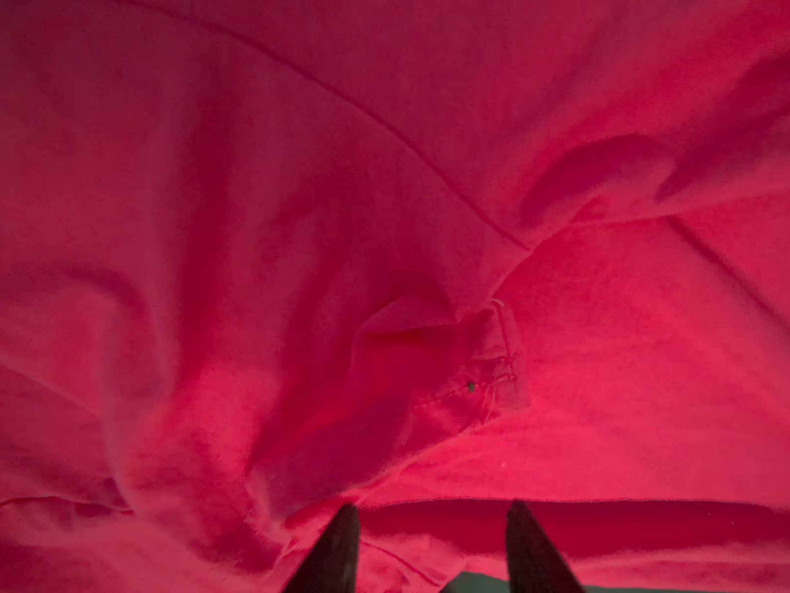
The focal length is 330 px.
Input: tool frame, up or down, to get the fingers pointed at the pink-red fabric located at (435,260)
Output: Up
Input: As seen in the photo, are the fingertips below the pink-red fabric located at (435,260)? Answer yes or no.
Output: Yes
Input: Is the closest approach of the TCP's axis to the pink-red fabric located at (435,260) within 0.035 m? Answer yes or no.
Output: No
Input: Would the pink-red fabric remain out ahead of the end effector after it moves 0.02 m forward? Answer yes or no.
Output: Yes
